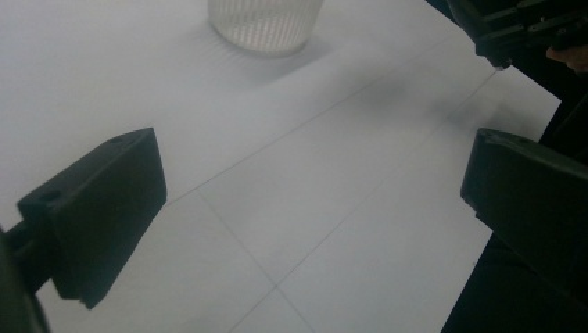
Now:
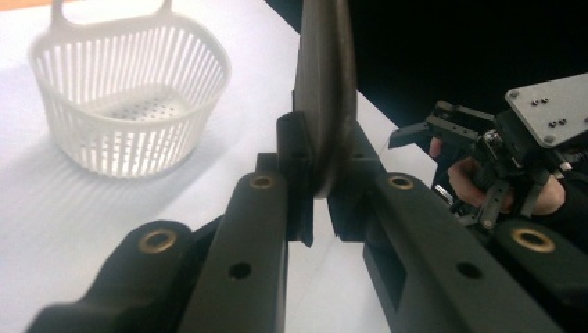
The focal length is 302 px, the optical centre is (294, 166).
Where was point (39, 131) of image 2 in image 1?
[199, 16]
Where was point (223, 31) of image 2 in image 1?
out of view
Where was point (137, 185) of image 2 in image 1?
[264, 58]
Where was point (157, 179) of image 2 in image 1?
[278, 58]
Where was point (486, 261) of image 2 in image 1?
on the gripper
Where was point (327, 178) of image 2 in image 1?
moved
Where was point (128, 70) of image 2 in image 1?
out of view
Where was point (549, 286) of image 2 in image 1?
on the gripper
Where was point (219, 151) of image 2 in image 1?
[326, 50]
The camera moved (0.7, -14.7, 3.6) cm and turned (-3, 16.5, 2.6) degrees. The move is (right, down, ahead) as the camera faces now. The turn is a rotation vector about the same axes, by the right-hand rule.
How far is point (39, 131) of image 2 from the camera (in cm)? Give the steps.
In image 1: (199, 16)
Lens distortion: small
Without the rotation = (199, 16) rotated by (3, -16.5, -2.6) degrees = (77, -23)
Disparity in y = -23 − 131 = -154 px
Pixels from centre = -23 − 166 = -189 px
Depth = (focal length × move down − pixels from centre × move ahead) / disparity = (302 × (-14.7) − (-189) × 3.6) / (-154) = (-4439.4 − (-680.4)) / (-154) = -3759 / (-154) = 24.4 cm
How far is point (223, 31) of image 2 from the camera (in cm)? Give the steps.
In image 1: out of view, so can't triangulate
Depth by eye ≈ 43.3 cm
